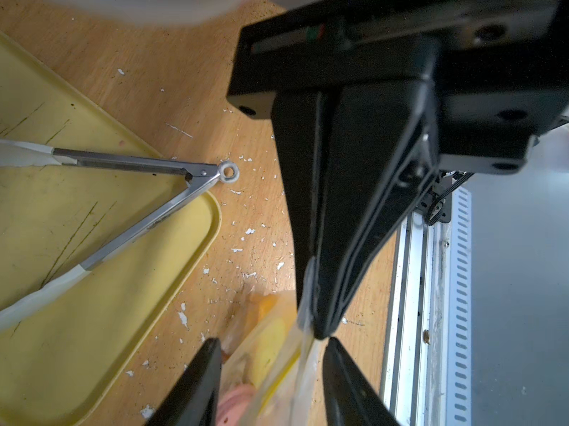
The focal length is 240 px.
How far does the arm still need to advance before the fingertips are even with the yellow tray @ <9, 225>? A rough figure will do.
Around 11 cm.
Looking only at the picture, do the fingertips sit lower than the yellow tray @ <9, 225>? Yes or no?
Yes.
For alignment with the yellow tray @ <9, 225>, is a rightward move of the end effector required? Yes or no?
No.
